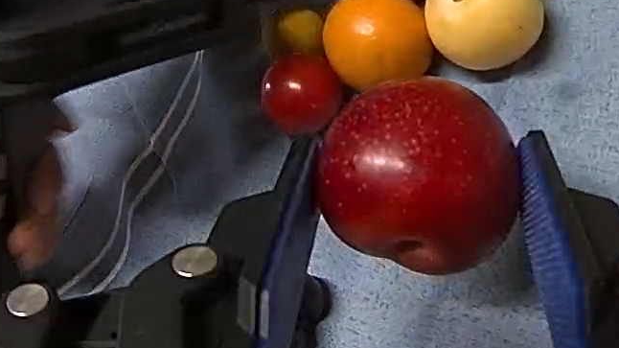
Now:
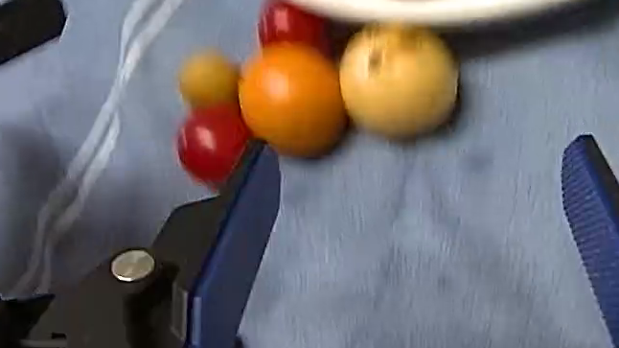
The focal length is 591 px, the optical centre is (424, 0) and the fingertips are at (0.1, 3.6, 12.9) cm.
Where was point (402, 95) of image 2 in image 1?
[488, 28]
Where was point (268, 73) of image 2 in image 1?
[352, 19]
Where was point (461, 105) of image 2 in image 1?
[548, 33]
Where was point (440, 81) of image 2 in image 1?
[526, 11]
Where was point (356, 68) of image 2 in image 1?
[441, 4]
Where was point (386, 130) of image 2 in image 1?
[474, 63]
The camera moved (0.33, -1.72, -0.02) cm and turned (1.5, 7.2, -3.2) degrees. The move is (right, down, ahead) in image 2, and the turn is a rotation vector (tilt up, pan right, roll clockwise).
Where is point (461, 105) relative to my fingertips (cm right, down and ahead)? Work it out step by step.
Match in image 1: (548, 33)
Lens distortion: small
Corrected for the turn = (548, 33) rotated by (-1.5, -7.2, 3.2) degrees = (470, 53)
Disparity in y = 53 - 105 = -52 px
Pixels from centre = 53 - 0 = 53 px
Depth = (focal length * move down - pixels from centre * move ahead) / disparity = (591 * (-1.72) - 53 * (-0.02)) / (-52) = (-1016.52 - (-1.06)) / (-52) = -1015.46 / (-52) = 19.5 cm
Right of the camera = (x - centre x) * depth / focal length = (461 - 424) * 19.5 / 591 = 1.2 cm
Down from the camera = (y - centre y) * depth / focal length = (105 - 0) * 19.5 / 591 = 3.5 cm
Offset = (right, down, depth) - fingertips = (1.2, 3.5, 19.5) - (0.1, 3.6, 12.9) = (1.1, -0.1, 6.6) cm
Would the fingertips close on that exact spot? no
